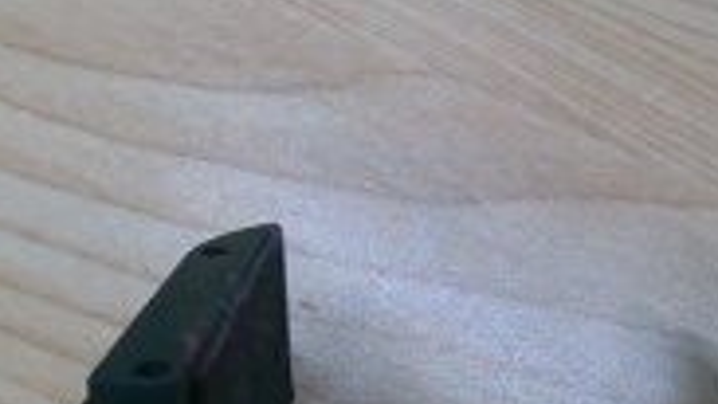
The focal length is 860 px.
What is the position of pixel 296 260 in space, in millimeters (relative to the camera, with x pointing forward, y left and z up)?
(122, 9, -8)

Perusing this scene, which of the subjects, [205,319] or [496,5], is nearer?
[205,319]

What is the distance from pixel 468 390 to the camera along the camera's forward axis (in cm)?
10.9

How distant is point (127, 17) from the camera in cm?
14.9

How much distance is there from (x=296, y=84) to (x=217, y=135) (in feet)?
0.049

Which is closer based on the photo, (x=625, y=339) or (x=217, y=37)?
(x=625, y=339)

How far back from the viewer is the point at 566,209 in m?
0.123

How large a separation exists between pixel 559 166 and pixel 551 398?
3.7 cm

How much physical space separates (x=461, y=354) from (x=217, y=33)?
0.227 ft

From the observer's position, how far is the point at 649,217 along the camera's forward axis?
0.121 meters

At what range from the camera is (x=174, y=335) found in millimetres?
73

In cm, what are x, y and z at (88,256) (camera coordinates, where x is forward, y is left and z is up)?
(12.5, 3.8, -0.8)

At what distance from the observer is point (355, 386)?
11.1 cm

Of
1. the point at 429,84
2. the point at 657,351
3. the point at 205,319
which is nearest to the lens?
the point at 205,319

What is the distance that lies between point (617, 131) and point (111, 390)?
9.0 centimetres

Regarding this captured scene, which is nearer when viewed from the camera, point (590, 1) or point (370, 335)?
point (370, 335)

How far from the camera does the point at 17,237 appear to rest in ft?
0.419

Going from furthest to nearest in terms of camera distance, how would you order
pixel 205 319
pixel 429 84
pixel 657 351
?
pixel 429 84, pixel 657 351, pixel 205 319

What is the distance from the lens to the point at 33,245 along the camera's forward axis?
0.415 ft

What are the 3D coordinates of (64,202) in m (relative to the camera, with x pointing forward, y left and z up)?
(0.130, 0.043, 0.000)

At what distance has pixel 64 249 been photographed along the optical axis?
12.6 centimetres

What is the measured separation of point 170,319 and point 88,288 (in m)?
0.051
